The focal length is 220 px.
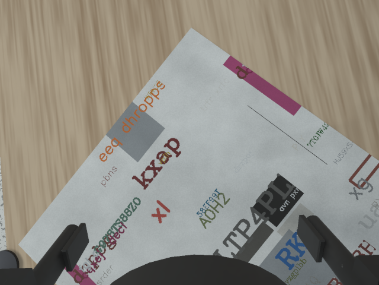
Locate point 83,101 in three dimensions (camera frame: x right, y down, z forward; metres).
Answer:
(-0.082, -0.032, 0.175)

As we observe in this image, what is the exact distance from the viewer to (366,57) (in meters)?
0.153

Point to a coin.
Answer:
[8,260]

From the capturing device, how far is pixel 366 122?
0.490ft

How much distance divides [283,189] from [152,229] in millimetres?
95

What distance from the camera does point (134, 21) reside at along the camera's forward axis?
17.6 centimetres

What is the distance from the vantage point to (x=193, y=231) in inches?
6.16

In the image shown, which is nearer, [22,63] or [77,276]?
[77,276]

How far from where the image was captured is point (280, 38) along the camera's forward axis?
0.161m

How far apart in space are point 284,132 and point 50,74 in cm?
18.5

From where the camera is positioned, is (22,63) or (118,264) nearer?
(118,264)

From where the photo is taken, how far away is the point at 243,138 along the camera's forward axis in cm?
15.8

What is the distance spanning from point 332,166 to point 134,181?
13.6 centimetres

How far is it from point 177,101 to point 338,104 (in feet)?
0.365

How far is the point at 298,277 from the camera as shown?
0.479ft

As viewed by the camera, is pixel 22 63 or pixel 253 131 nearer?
pixel 253 131

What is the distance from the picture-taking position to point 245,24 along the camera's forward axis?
16.5 cm

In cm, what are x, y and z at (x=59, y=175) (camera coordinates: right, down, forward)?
(-9.9, 2.6, 17.2)
